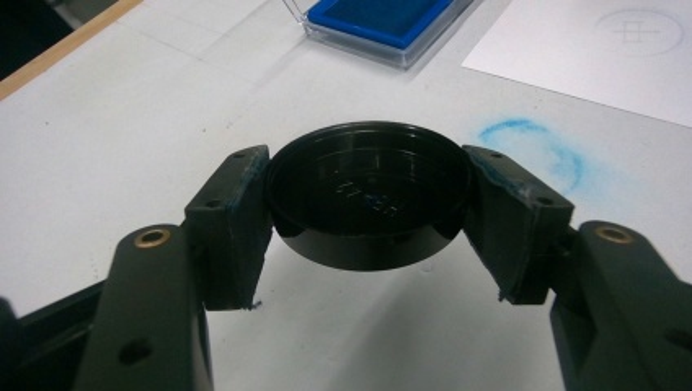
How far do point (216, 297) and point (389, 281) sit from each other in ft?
0.289

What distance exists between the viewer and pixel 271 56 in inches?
9.92

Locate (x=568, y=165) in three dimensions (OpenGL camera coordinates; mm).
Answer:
(98, 13, -155)

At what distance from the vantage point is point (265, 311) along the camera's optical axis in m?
0.151

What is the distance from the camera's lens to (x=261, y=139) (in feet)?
0.683

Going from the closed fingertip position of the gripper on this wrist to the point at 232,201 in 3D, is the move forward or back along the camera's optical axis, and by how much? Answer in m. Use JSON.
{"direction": "back", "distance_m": 0.038}

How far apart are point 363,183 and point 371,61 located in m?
0.149

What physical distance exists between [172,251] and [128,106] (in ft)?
0.817

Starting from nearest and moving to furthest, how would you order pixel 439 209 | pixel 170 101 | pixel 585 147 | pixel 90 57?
1. pixel 439 209
2. pixel 585 147
3. pixel 170 101
4. pixel 90 57

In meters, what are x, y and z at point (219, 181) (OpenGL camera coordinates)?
(-0.028, 0.003, -0.078)

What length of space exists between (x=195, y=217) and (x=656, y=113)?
19.7 cm

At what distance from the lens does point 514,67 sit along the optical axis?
0.193 m

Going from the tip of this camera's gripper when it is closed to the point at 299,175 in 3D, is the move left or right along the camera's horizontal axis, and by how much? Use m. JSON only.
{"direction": "left", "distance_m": 0.017}

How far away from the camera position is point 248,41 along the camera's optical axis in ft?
0.886

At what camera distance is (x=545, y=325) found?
0.125m

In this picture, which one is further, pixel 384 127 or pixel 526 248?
pixel 384 127

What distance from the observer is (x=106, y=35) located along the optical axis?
334mm

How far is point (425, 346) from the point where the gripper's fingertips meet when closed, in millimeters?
69

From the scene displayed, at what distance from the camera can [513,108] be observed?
17.9 centimetres

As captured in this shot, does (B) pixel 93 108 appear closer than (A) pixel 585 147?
No

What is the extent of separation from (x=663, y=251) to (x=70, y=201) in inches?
11.83

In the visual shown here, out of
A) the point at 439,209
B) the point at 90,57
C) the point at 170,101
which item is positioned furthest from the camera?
the point at 90,57

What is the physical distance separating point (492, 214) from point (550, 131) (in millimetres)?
115

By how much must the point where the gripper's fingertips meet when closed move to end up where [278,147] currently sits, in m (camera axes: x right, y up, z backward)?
(-0.043, 0.023, -0.094)

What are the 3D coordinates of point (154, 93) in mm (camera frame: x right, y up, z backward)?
(-142, 76, -261)

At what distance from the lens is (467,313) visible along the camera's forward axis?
13.3 cm
